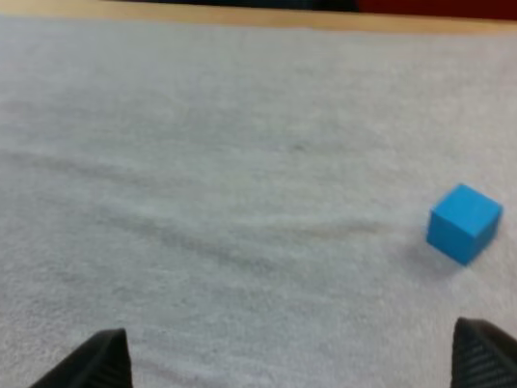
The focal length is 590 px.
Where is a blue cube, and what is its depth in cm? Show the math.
Location: (463, 225)
Opposite edges: (443, 252), (482, 194)
Apparent span = √((482 − 443)² + (252 − 194)²) = 70 px
Real span ≈ 5.3 cm
Distance from the camera = focal length × real span / apparent span = 590 × 5.3 / 70 = 44.7 cm
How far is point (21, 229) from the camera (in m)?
0.536
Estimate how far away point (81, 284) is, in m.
0.491
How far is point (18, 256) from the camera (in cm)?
51.7
